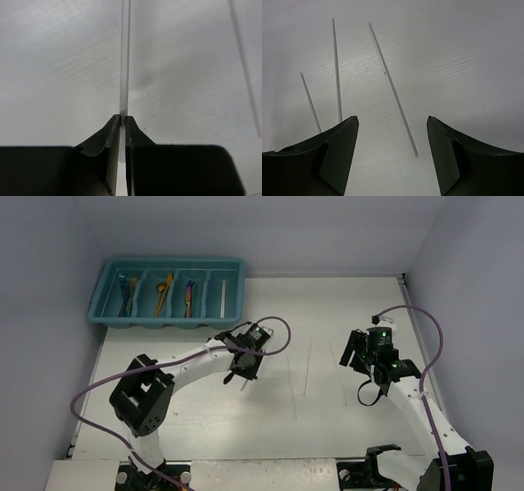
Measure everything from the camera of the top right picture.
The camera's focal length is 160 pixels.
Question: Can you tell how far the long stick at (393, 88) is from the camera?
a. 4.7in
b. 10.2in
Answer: b

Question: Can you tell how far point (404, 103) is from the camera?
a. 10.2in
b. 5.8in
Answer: a

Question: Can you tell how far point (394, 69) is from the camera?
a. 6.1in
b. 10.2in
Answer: b

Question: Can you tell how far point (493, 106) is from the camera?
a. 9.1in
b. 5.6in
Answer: a

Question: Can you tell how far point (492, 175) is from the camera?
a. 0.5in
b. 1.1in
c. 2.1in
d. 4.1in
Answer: c

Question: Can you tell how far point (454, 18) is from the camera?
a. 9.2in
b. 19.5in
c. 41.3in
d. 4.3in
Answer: a

